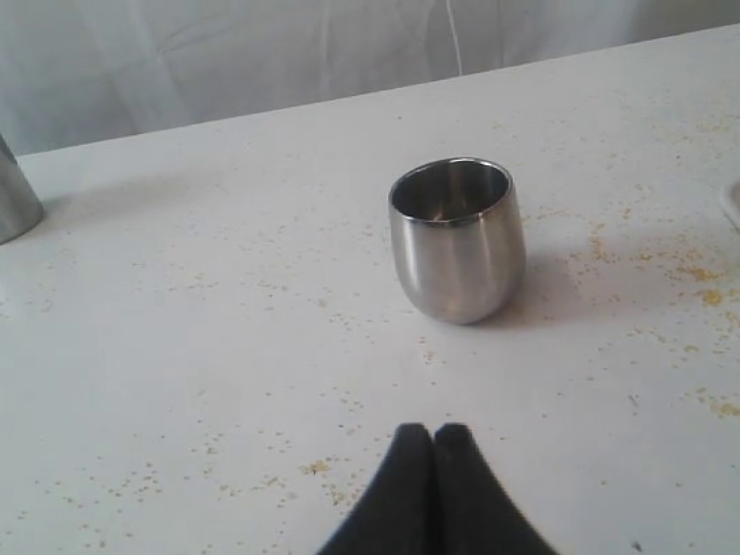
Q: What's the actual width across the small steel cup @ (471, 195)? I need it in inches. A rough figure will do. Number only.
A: 3
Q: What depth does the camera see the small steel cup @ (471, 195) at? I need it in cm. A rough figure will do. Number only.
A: 38
